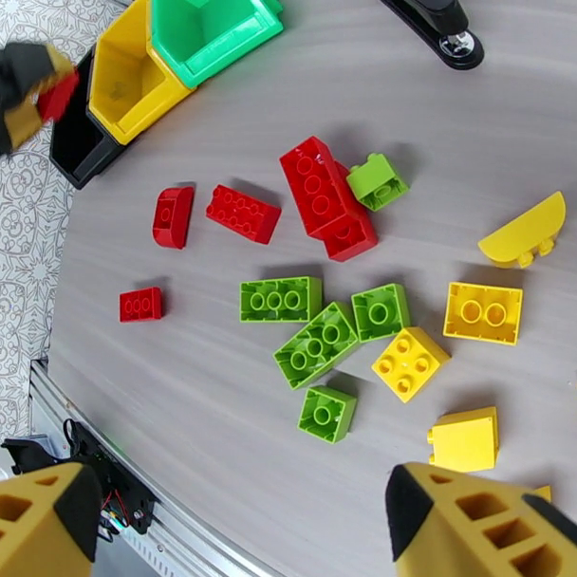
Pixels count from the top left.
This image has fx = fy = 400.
### If a cloth is pulled across the picture starting from the left edge, which gets covered first: the yellow lego seen at (412, 359) or the green brick seen at (274, 299)?
the green brick

### Applying a synthetic depth-of-field filter focused right near the lens, which would lose more detail, the curved yellow brick seen at (532, 231) or the green brick seen at (274, 299)?
the green brick

### In the camera image, which way should you move to go from the green brick seen at (274, 299) toward the curved yellow brick seen at (532, 231), left or right?
right

### For an observer way out past the green brick seen at (274, 299) and the curved yellow brick seen at (532, 231), facing the camera, which would be the background object, the green brick seen at (274, 299) or the curved yellow brick seen at (532, 231)?
the curved yellow brick

### With the camera looking straight north, which compass direction, west or east, leads from the curved yellow brick seen at (532, 231) toward the yellow lego seen at (412, 359)?
west

### If this image were a map with north pointing down, which of the curved yellow brick seen at (532, 231) or the yellow lego seen at (412, 359) would lie further north?
the yellow lego

